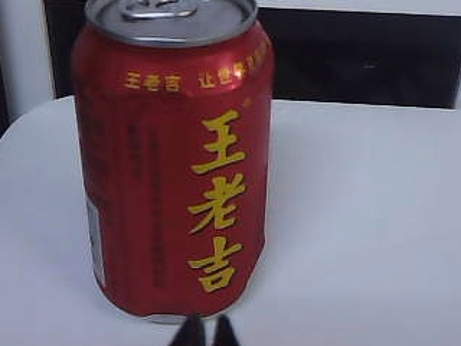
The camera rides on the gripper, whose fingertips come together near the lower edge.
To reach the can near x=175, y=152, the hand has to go left.
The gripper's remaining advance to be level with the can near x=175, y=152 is 3.6in.
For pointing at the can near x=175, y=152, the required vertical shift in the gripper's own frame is down.
